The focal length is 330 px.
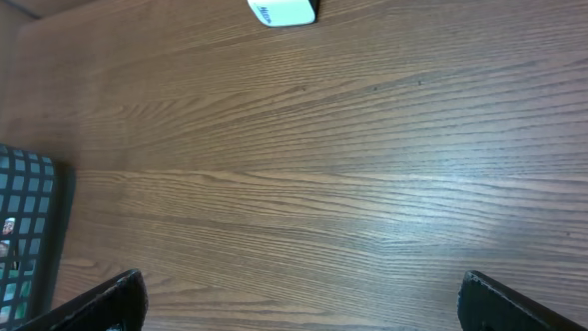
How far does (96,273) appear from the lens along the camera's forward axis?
571 mm

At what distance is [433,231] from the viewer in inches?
13.52

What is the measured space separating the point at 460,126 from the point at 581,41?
0.443 ft

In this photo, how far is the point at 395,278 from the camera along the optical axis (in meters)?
0.35

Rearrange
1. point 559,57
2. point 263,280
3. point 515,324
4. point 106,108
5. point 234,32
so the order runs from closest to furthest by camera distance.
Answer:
point 515,324 < point 559,57 < point 263,280 < point 234,32 < point 106,108

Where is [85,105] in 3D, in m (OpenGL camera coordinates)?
(-0.430, 0.123, -0.672)

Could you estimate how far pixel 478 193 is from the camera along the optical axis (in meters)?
0.33

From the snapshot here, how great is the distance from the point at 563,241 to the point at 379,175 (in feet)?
0.60

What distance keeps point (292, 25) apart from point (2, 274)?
613 millimetres

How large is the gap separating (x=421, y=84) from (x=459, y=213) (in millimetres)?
152

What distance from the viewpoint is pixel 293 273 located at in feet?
1.34

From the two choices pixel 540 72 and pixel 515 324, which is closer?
pixel 515 324

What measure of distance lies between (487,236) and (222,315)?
1.135ft

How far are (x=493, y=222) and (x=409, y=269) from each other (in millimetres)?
98

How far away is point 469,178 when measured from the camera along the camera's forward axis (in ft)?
1.10

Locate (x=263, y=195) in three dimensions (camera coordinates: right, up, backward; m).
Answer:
(-0.042, -0.041, -0.446)

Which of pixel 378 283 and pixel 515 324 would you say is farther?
pixel 378 283

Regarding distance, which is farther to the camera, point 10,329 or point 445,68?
point 10,329

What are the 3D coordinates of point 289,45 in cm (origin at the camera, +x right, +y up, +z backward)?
(-0.7, 17.3, -46.9)

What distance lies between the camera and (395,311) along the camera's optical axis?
0.35m

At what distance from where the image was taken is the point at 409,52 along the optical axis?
38.8 centimetres

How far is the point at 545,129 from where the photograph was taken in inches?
12.35

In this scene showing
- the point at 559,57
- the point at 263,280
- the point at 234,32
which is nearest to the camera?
the point at 559,57
